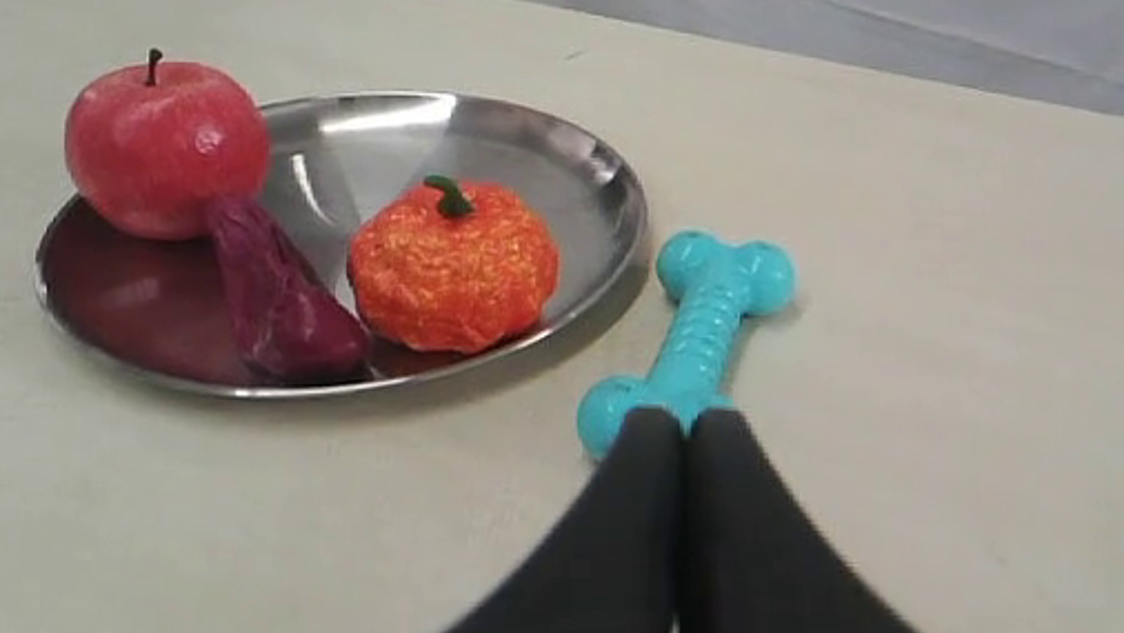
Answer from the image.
The real width of the red apple at (165, 136) is roughly 8 centimeters.
Going straight from the red apple at (165, 136) to the silver plate at (136, 300) covers 7 centimeters.
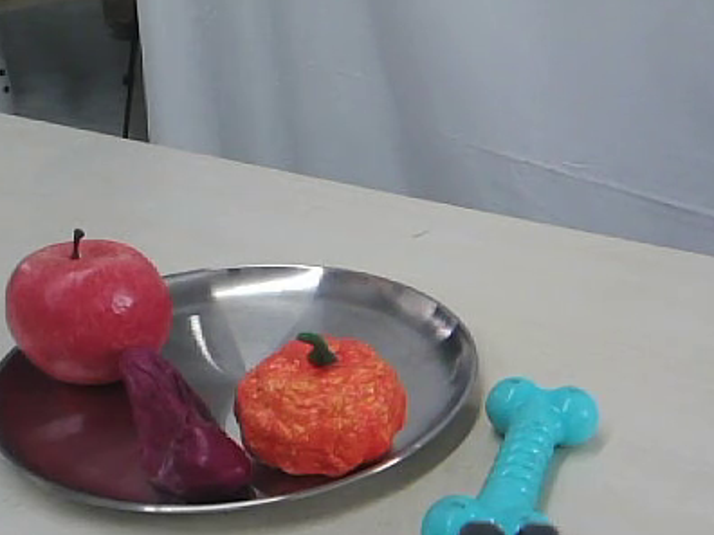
Going straight from the red apple at (87, 301) to the silver plate at (67, 436) covers 7 centimeters.
